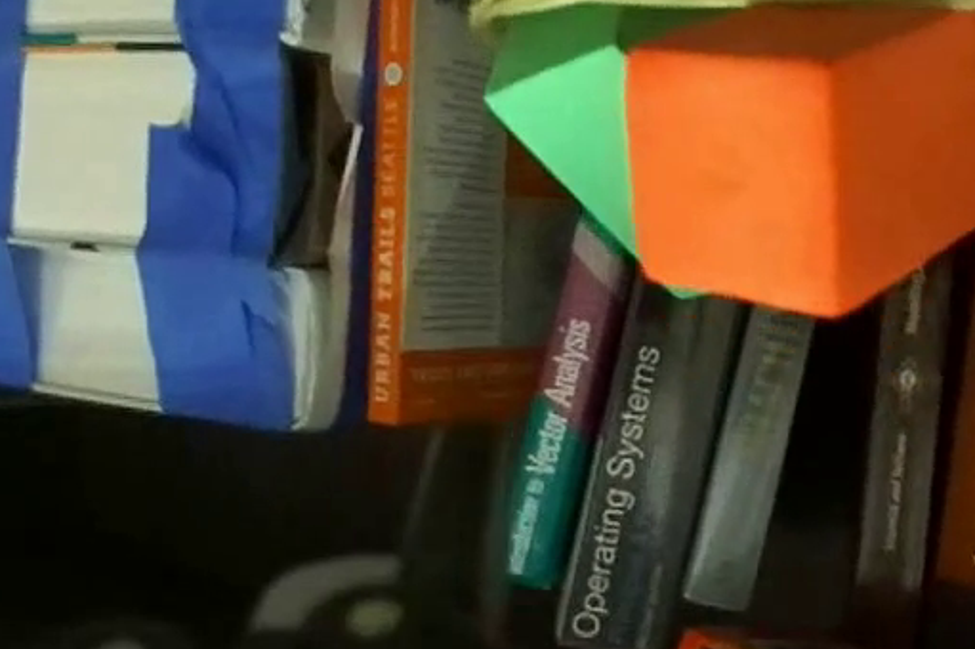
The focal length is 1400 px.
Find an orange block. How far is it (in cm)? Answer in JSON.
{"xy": [834, 123], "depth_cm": 18.7}
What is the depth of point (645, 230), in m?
0.214
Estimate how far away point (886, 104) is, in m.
0.193
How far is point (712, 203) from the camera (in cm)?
20.4
